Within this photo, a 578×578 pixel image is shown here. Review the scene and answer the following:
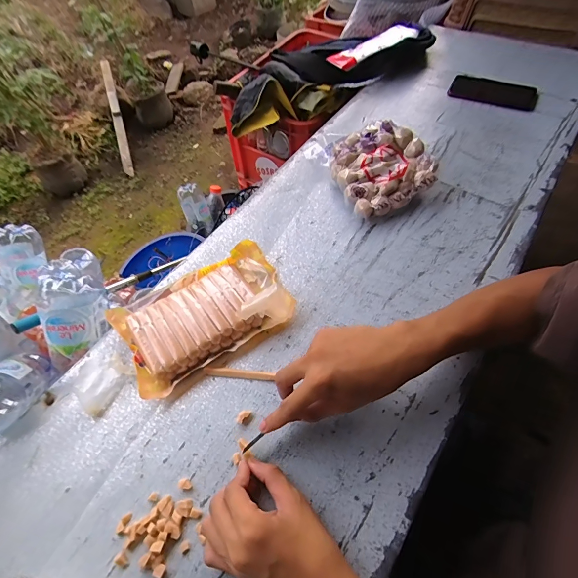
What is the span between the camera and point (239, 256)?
0.488 meters

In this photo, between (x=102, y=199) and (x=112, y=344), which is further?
(x=102, y=199)

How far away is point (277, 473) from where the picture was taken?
1.066 ft

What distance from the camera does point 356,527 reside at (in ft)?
1.039

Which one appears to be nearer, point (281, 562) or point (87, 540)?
point (281, 562)

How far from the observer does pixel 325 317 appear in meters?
0.437

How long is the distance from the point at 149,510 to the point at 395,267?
1.335 feet

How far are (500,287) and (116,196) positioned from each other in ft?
7.032

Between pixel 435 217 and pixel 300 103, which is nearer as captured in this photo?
pixel 435 217

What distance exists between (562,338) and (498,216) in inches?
10.05

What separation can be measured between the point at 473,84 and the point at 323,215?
1.564 feet

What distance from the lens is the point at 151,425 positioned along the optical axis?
1.247ft

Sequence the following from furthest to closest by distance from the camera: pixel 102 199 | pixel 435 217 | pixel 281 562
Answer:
pixel 102 199 > pixel 435 217 > pixel 281 562

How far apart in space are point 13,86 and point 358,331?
89.17 inches

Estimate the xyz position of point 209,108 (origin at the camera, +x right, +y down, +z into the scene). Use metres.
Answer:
(-0.546, -1.237, 2.302)

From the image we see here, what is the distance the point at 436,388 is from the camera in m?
0.378

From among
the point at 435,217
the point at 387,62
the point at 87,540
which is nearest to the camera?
the point at 87,540

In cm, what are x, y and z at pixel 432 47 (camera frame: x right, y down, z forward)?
(33.2, -56.0, 77.7)

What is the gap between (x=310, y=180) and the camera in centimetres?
58.4

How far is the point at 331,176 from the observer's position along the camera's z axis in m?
0.570

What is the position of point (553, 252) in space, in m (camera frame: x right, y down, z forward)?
(1.198, -0.165, 1.513)

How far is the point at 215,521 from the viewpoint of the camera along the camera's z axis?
295 millimetres

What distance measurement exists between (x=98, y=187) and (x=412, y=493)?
2.337 metres
